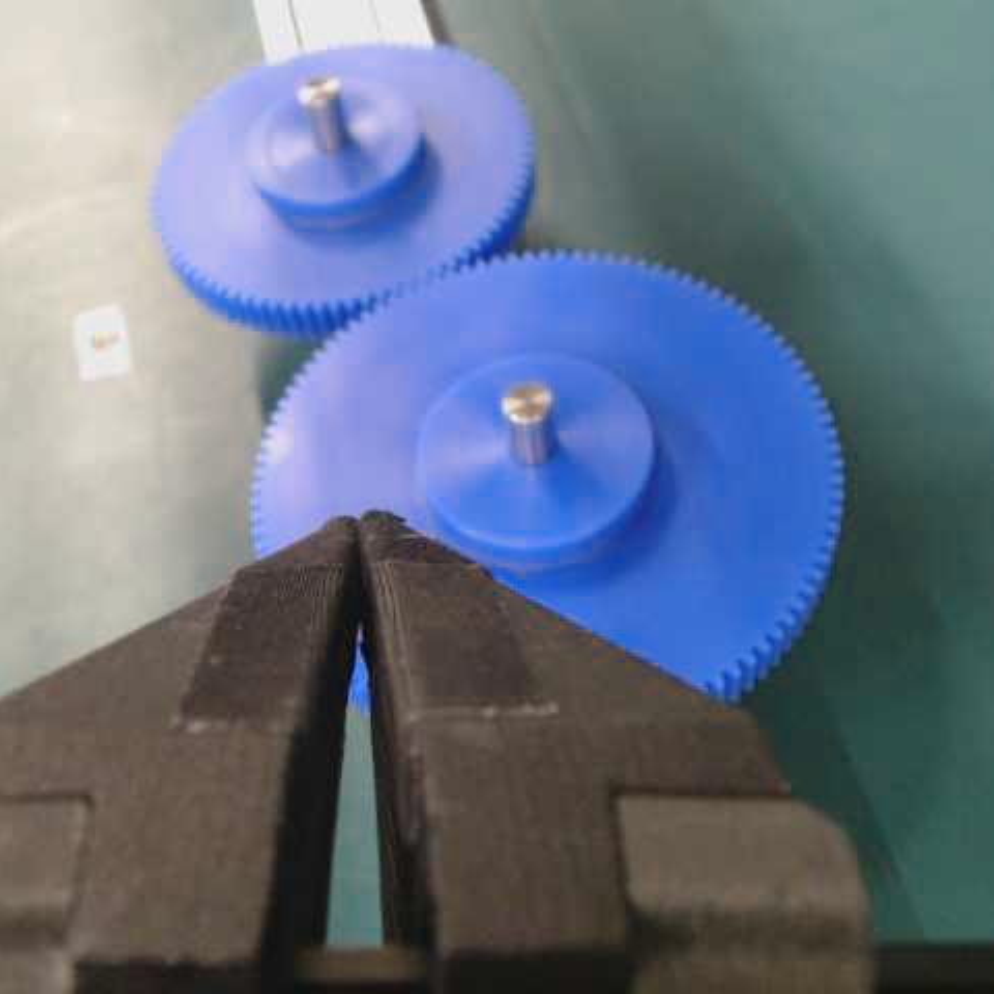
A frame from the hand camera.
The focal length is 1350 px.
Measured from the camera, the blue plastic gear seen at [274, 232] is 0.40m away.
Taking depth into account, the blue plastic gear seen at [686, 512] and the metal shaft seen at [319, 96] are 0.16m apart.
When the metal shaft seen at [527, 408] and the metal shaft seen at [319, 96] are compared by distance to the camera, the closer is the metal shaft seen at [527, 408].
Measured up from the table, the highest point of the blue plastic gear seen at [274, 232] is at 0.06m.
